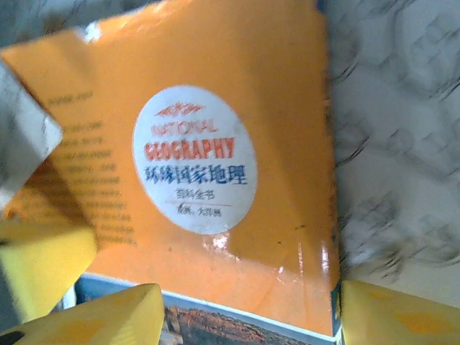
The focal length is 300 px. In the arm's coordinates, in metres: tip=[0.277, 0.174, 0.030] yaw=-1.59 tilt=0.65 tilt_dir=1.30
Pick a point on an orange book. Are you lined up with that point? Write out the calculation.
Orange book: at (190, 114)
Going straight down, the gripper lands at: (261, 285)
Gap right in the picture ≈ -0.022 m
Gap up in the picture ≈ 0.055 m
Picture right, in the arm's axes = (cos(yaw), sin(yaw)) = (cos(-1.59), sin(-1.59)) = (-0.019, -1.000)
Picture up, in the arm's axes = (-sin(yaw), cos(yaw)) = (1.000, -0.019)
Move = gap right × picture right + gap up × picture up = -0.022 × (-0.019, -1.000) + 0.055 × (1.000, -0.019) = (0.055, 0.021) m
Target = tip + move = (0.277, 0.174) + (0.055, 0.021) = (0.332, 0.195) m
Distance to move = √(0.055² + 0.021²) = 0.059 m
Lined up (within 0.02 m)? 0.059 ≥ 0.02, so no
